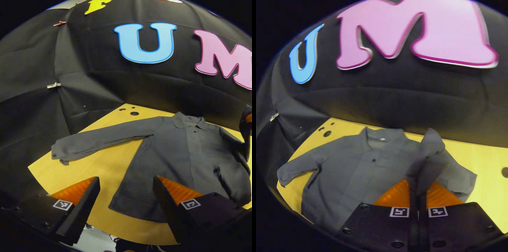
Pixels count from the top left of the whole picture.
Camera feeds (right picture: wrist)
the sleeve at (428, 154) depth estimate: 130 millimetres
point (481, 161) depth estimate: 247 millimetres
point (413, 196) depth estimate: 85 millimetres
